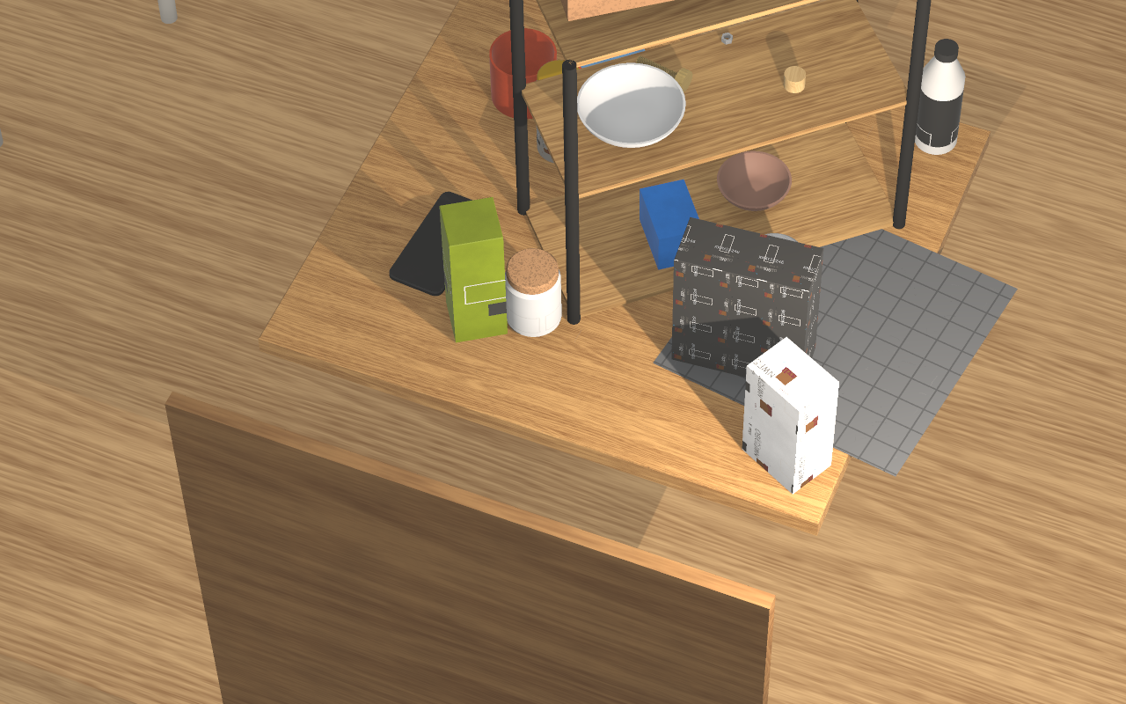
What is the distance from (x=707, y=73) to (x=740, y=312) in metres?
0.310

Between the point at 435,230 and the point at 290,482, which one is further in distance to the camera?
the point at 435,230

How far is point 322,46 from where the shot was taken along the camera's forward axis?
5.235 metres

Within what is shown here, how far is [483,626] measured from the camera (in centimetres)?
383.9

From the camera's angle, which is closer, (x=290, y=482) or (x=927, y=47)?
(x=290, y=482)

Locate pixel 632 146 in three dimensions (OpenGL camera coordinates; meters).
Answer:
(0.083, 0.247, -3.771)

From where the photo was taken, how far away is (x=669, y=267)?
399.0 centimetres

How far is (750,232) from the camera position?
3.776 meters

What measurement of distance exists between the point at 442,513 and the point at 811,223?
68.1cm

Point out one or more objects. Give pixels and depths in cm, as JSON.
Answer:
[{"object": "bowl", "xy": [631, 105], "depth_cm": 384.1}, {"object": "jar", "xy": [533, 292], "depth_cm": 386.2}]

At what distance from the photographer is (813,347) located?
3.894 metres

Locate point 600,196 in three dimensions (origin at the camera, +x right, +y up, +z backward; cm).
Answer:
(4.8, 20.1, -406.3)

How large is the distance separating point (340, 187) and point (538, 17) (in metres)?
0.870

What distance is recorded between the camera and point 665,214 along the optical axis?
3964mm

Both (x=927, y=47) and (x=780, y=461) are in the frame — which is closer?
(x=780, y=461)

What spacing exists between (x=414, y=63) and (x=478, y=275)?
4.705 ft

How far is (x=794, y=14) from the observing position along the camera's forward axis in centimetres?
393.4

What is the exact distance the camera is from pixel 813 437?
3.723 meters
